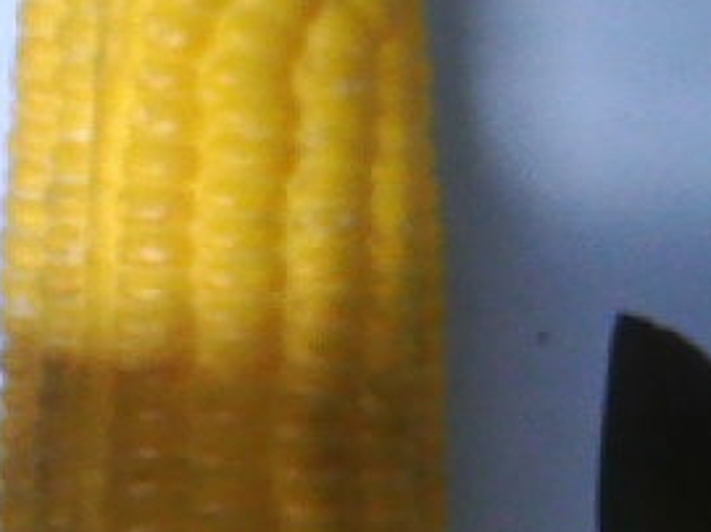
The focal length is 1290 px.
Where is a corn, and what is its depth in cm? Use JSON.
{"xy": [219, 483], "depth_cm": 11.6}
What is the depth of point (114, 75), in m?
0.123
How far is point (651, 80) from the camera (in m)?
0.155
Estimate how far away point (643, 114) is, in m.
0.155
